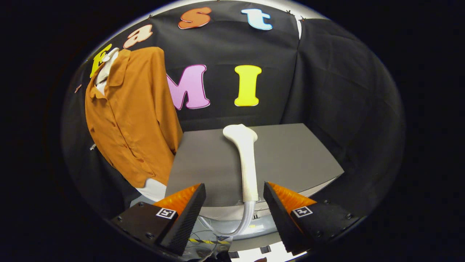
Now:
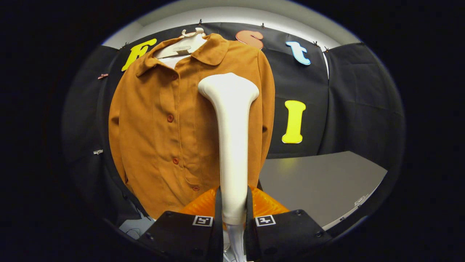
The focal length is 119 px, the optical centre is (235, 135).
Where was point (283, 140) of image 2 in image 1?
[236, 103]
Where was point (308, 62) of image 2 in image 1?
[268, 27]
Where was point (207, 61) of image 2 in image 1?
[115, 84]
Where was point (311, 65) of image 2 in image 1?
[274, 30]
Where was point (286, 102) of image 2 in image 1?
[236, 68]
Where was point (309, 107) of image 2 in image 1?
[266, 70]
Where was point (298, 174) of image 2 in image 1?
[205, 149]
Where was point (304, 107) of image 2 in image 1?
[260, 70]
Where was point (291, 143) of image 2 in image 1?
[246, 106]
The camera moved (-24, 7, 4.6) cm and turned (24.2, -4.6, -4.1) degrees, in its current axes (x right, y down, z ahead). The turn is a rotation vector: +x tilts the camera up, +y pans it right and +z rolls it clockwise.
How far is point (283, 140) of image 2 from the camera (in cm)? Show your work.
Same point in image 1: (236, 103)
Lens distortion: too large to triangulate
Depth by eye: about 74.2 cm
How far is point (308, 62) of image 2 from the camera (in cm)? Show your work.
Same point in image 1: (268, 27)
Lens distortion: too large to triangulate
Depth by eye: about 59.7 cm
